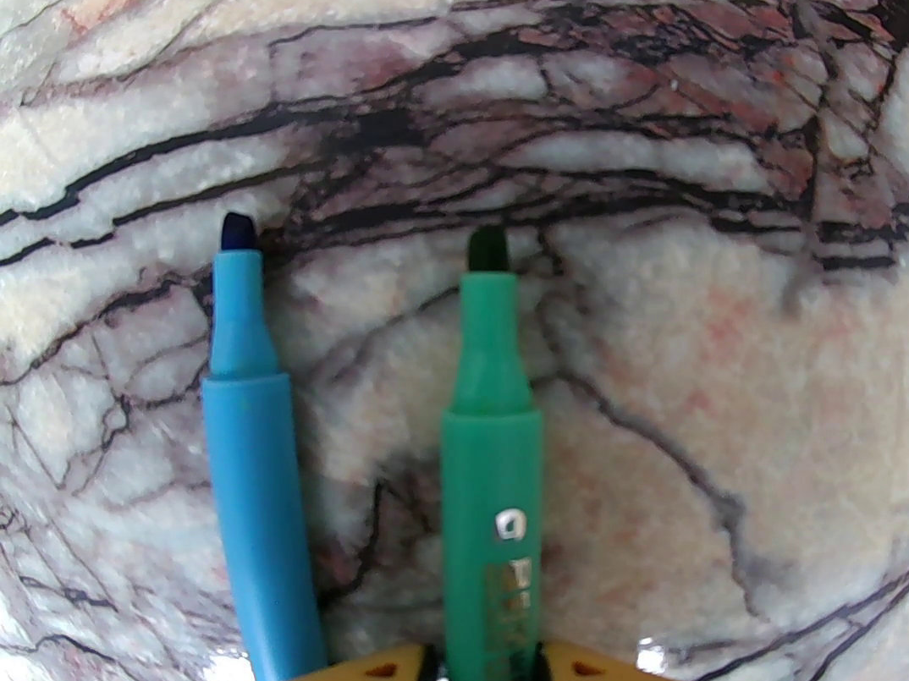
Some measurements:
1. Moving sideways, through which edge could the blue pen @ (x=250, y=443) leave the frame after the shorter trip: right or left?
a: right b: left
b
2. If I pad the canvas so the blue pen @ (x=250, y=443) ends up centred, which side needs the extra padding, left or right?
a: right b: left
b
